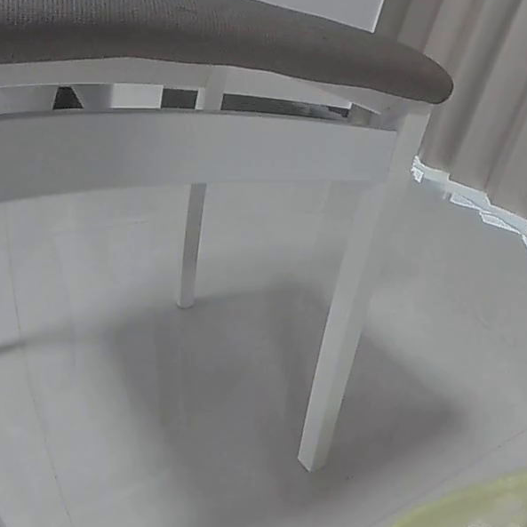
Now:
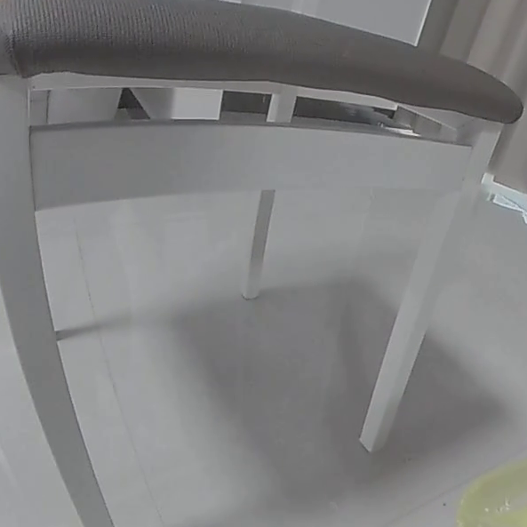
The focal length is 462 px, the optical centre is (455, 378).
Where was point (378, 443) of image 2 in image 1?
[317, 460]
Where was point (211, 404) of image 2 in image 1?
[138, 424]
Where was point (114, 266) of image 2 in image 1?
[44, 277]
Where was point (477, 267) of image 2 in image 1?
[430, 268]
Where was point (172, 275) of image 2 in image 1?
[104, 285]
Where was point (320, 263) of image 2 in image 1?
[262, 267]
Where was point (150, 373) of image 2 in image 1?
[75, 392]
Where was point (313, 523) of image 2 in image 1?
out of view
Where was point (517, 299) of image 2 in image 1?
[472, 299]
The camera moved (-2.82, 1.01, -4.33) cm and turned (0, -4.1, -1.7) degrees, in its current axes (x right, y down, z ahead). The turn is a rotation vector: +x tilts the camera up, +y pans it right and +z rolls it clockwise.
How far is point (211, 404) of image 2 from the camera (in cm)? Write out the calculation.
Same point in image 1: (138, 424)
Lens distortion: too large to triangulate
Depth ≈ 54.8 cm
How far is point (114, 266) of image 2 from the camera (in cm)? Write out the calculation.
Same point in image 1: (44, 277)
Lens distortion: too large to triangulate
Depth ≈ 67.4 cm
